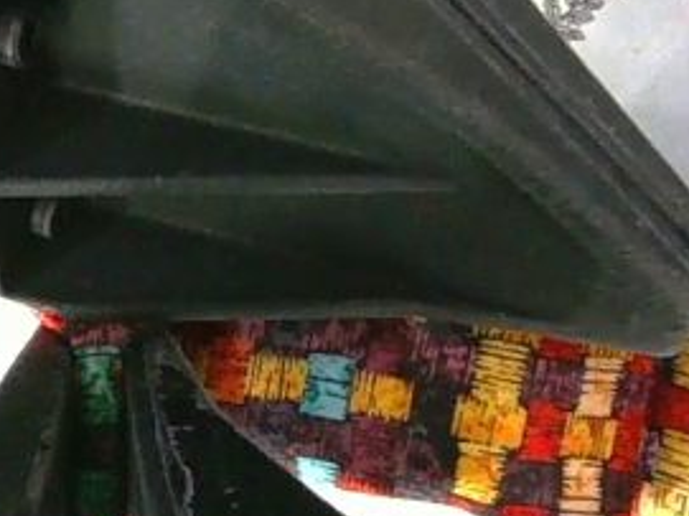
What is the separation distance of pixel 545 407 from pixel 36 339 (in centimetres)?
6.5

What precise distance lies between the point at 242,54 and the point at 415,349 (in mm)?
56

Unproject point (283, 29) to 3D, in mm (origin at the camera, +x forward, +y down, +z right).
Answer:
(94, -19, -5)

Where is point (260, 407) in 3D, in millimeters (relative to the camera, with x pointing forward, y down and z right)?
(146, 20, -12)

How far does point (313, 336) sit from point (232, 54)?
0.051 metres

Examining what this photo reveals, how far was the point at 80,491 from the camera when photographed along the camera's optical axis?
0.384 feet

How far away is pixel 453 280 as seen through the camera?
131 millimetres

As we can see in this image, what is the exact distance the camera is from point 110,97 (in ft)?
0.379

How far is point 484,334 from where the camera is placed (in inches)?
5.89

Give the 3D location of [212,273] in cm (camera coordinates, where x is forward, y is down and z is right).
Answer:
(13.1, 0.2, -1.6)

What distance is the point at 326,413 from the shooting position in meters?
0.148

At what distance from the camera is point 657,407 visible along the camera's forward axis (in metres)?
0.155

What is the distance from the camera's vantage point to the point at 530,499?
0.493 feet

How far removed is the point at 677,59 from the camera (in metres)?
0.160

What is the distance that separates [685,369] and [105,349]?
0.246ft

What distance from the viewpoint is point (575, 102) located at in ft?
0.383

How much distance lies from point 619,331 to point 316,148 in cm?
4.1
